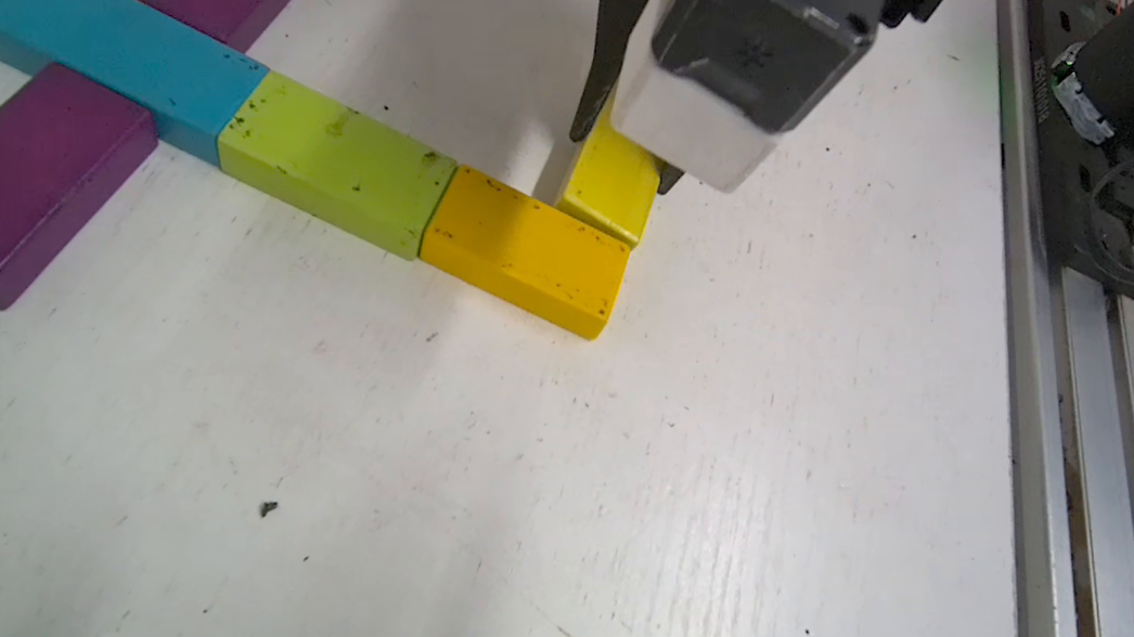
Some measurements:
1. What does the yellow block at [498, 241] measure lengthwise?
Options: 0.013 meters | 0.125 meters | 0.059 meters | 0.027 meters
0.059 meters
2. Estimate the yellow block at [498, 241]'s real width, not how big it looks in the image.
Options: 0.016 meters | 0.030 meters
0.030 meters
